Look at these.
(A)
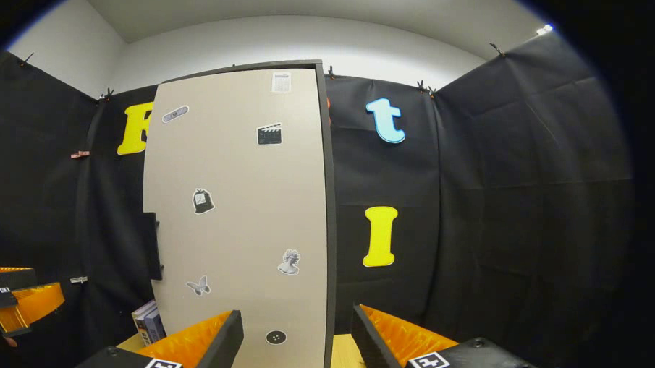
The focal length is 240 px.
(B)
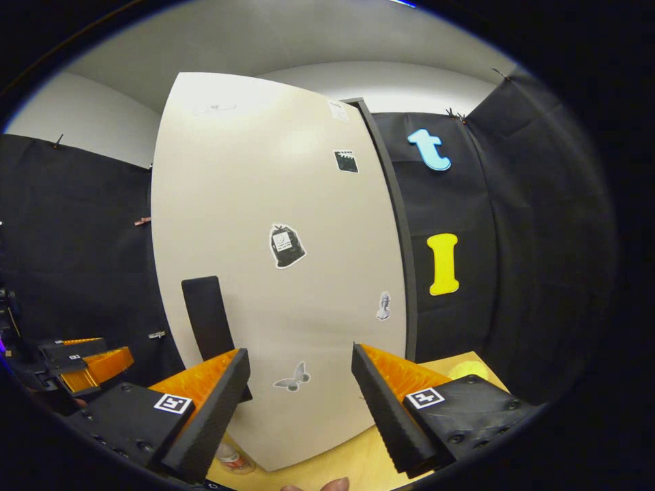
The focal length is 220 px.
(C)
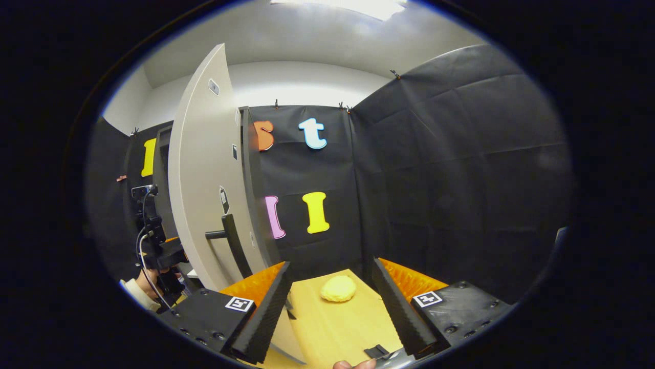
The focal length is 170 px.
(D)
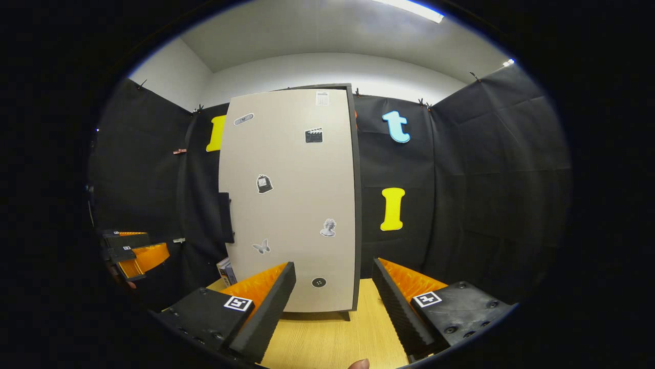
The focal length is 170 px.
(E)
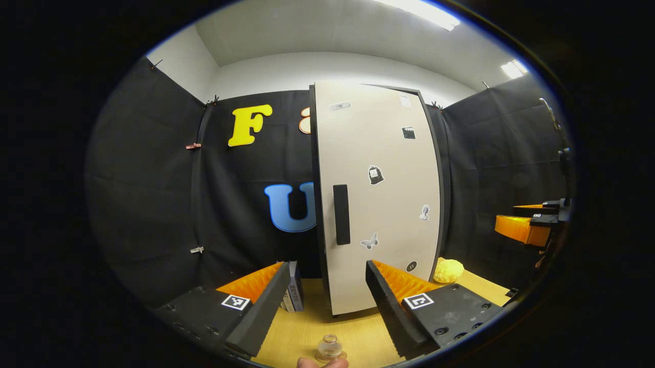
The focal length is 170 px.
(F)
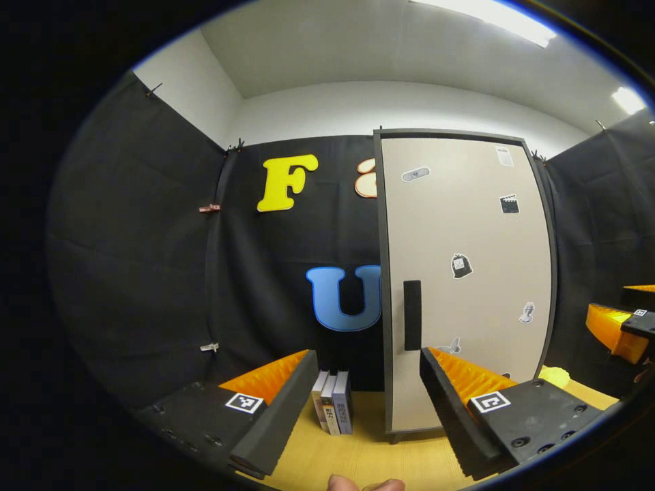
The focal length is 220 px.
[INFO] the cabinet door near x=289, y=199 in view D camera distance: 362 mm
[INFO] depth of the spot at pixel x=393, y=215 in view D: 981 mm
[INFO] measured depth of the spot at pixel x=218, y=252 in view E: 793 mm
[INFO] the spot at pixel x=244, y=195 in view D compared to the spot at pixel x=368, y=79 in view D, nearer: The spot at pixel x=244, y=195 in view D
